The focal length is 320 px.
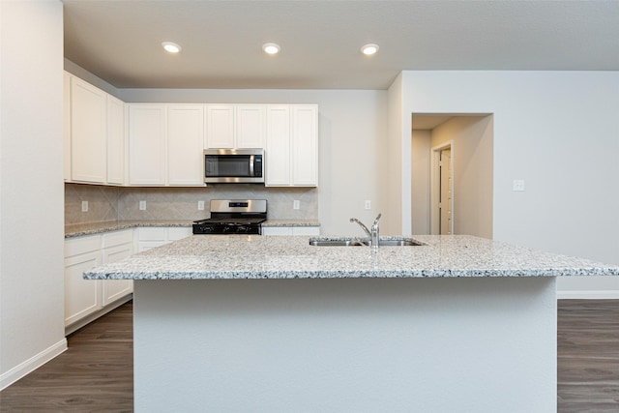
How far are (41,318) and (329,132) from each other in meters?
3.38

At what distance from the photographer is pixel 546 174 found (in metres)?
3.60

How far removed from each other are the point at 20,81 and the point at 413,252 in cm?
262

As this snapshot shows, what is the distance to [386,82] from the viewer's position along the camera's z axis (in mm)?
3891

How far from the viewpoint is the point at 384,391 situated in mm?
1504

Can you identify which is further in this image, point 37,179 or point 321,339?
point 37,179

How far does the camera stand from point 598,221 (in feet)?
11.9

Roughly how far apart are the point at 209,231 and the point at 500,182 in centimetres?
326

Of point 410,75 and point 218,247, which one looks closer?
point 218,247

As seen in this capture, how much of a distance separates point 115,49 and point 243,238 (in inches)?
92.6

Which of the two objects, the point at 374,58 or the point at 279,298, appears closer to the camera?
the point at 279,298

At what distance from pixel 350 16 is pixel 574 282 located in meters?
3.75

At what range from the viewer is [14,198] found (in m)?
2.00

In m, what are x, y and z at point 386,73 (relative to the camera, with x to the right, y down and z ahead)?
(0.86, -1.49, 3.57)

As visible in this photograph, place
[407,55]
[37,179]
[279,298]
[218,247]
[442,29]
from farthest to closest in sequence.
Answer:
[407,55] > [442,29] > [37,179] > [218,247] > [279,298]

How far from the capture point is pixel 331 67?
11.2 ft

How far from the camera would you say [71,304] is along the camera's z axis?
2.61 m

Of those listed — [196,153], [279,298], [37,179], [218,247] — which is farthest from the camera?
[196,153]

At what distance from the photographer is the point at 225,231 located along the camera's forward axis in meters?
3.38

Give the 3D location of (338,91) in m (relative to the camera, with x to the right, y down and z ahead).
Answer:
(0.37, -1.49, 4.16)

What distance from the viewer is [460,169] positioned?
4.48 meters

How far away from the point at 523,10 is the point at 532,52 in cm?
90

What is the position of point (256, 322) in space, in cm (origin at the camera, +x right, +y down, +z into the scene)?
(-25, 54, 149)
